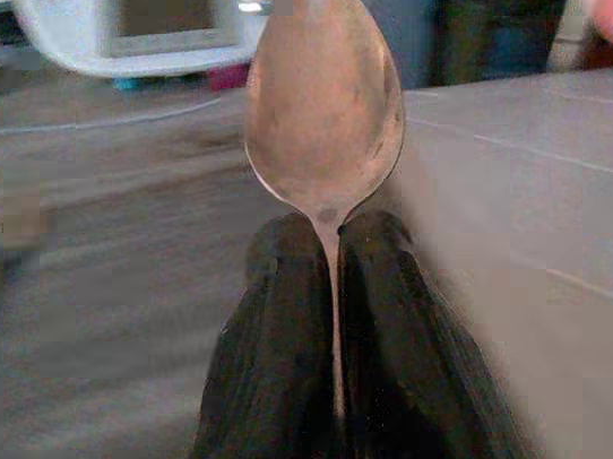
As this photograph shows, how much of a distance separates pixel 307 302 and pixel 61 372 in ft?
0.487

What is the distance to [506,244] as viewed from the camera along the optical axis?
0.229 m

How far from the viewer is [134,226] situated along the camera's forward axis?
24.4 cm

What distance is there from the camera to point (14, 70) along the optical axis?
17.83 inches

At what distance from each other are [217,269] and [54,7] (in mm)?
323

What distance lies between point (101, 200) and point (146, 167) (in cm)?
4.1

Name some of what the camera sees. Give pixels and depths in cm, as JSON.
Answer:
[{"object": "spoon", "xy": [324, 101], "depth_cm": 11.6}]

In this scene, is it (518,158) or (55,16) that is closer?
(518,158)

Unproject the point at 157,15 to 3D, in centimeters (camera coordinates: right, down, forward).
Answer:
(-12.8, -18.5, 38.1)

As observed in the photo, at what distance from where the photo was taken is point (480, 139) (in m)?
0.318

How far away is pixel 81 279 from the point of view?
0.696 ft

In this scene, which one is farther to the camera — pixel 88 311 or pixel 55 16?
pixel 55 16

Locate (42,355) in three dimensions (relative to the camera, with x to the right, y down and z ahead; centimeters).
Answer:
(-10.5, 5.0, 18.0)

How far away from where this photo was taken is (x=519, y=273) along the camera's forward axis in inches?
8.41

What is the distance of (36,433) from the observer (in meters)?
0.156

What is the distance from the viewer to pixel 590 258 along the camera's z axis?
0.722ft

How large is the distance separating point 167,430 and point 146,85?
33.3cm

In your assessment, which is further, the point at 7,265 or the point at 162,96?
the point at 162,96
